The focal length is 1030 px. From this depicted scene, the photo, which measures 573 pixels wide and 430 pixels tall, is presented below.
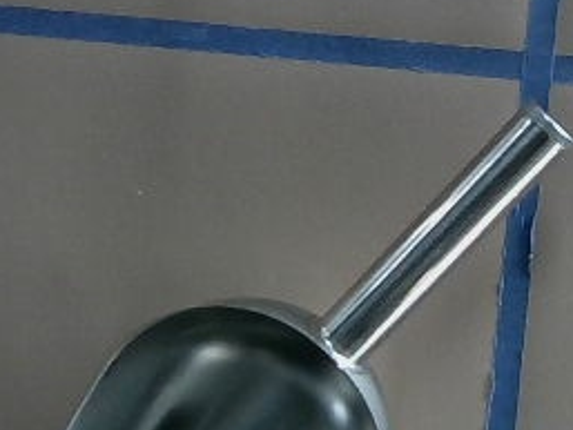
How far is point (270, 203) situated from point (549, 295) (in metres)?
0.10

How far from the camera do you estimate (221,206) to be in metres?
0.37

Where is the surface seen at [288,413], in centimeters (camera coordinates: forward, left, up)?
(32.4, -0.1, -6.1)

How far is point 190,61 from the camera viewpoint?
14.54 inches

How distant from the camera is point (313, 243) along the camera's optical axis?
0.36 metres

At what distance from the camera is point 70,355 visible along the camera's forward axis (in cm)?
38.0

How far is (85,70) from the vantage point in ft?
1.24

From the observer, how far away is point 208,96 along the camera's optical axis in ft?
1.21

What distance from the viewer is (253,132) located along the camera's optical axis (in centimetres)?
36.5

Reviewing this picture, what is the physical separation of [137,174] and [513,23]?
142mm

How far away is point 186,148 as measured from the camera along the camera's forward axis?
0.37 meters

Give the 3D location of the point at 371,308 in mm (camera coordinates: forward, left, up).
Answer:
(309, -25, -28)

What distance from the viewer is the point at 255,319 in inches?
12.62

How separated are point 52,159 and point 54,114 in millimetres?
16

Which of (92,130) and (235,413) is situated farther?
(92,130)

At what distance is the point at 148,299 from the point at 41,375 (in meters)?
0.05

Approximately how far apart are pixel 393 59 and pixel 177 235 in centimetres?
9.8

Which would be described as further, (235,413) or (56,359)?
(56,359)

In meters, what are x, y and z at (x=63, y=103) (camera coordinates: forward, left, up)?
(0.379, 0.078, 0.040)

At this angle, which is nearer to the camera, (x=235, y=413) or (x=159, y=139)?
(x=235, y=413)
